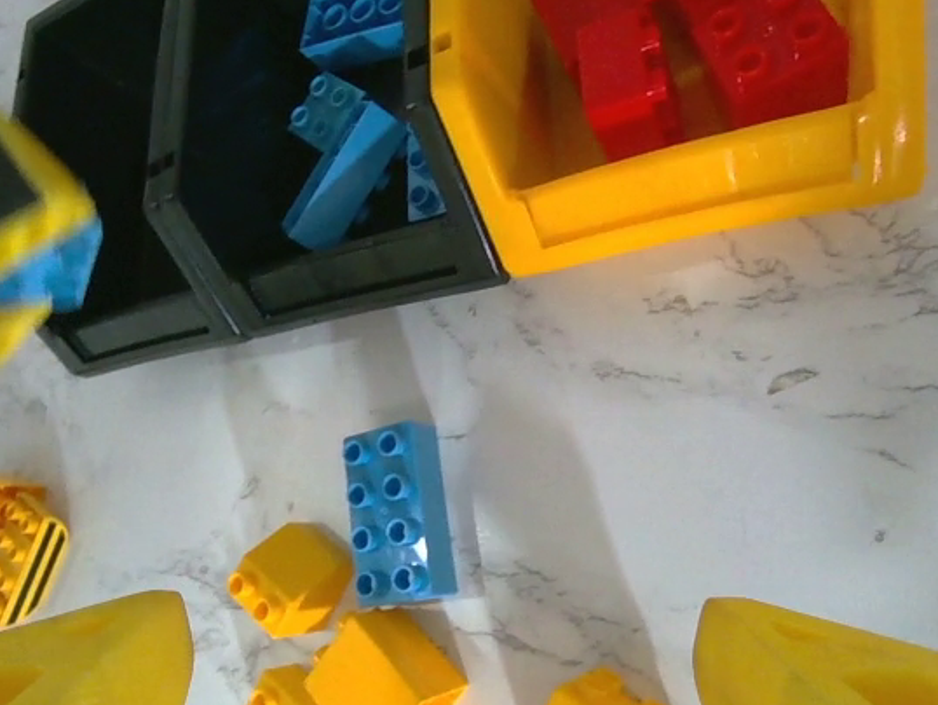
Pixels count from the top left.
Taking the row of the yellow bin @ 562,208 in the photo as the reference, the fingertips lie below it.
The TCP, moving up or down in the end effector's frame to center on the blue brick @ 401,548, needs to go 8.8 cm down.
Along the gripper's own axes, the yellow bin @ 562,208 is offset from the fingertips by 3.6 cm right, 2.8 cm up and 14.4 cm forward.
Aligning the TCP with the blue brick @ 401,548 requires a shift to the left.
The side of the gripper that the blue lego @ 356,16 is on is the left.
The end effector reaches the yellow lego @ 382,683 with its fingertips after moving 2.0 cm left, 11.4 cm down and 8.9 cm forward.
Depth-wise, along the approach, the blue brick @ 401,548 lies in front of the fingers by 12.5 cm.
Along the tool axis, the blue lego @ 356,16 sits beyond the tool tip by 27.6 cm.
